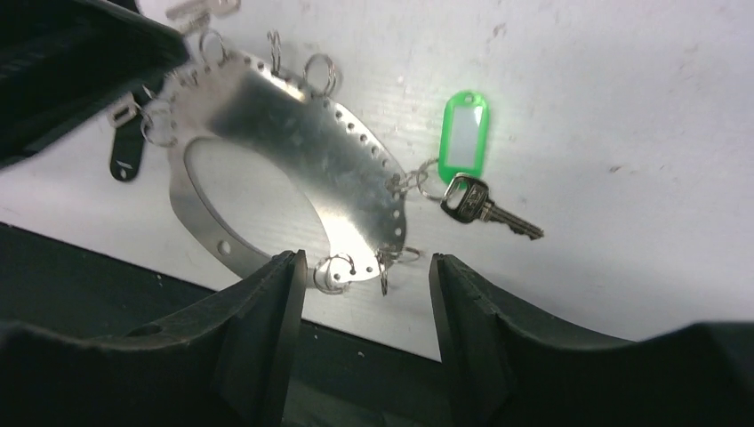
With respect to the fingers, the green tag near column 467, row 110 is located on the right.
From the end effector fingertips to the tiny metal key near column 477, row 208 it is 7.7 cm.
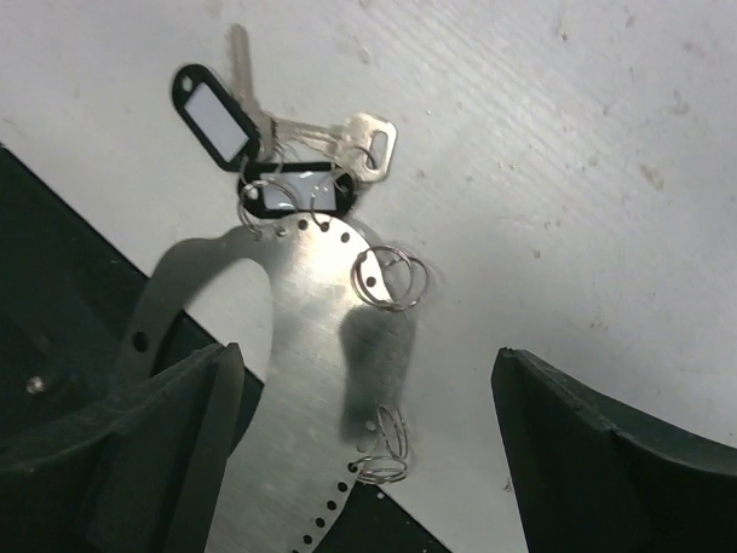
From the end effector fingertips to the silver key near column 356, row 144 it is 8.7 cm.
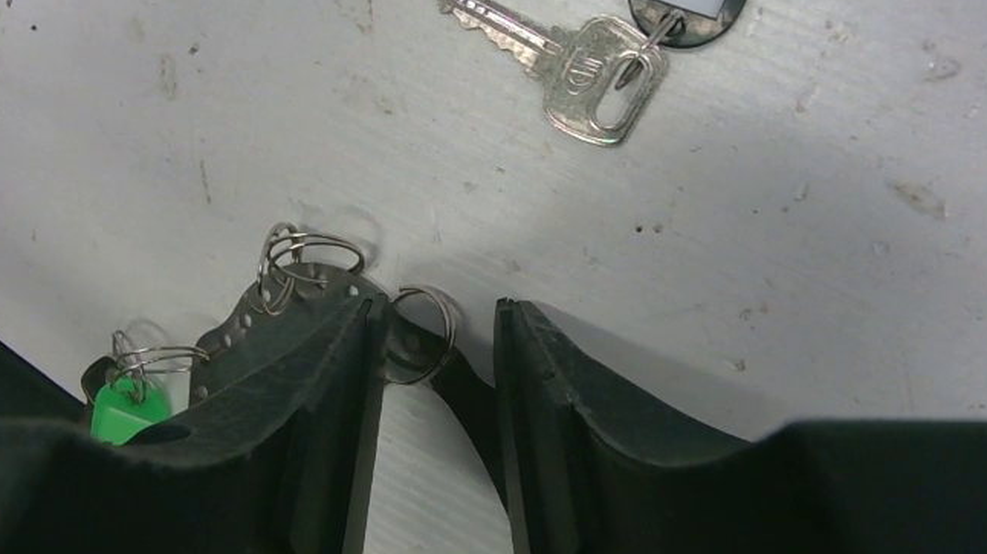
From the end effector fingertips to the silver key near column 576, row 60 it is 6.1 cm.
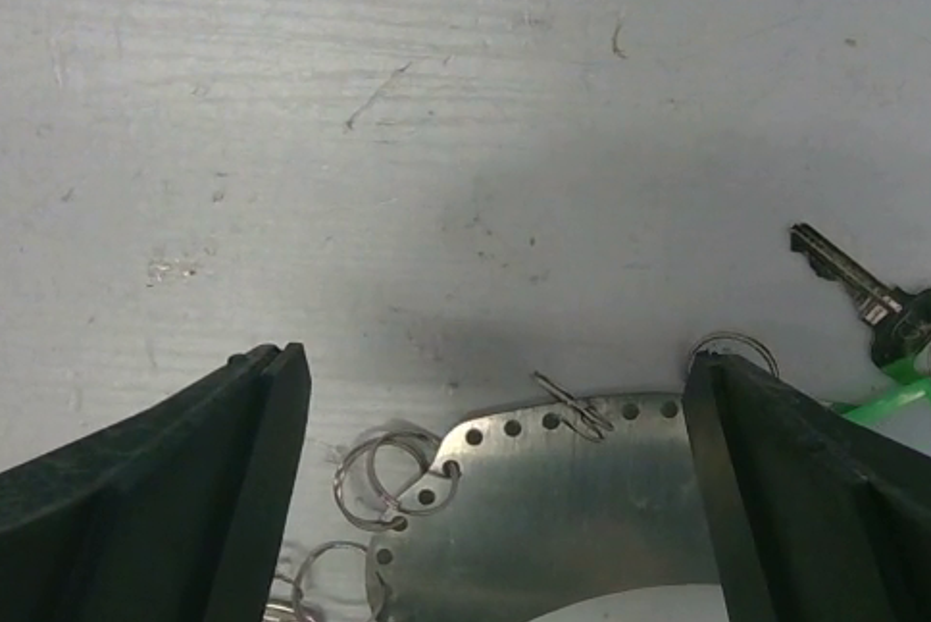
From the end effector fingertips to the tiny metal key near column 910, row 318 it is 11.2 cm.
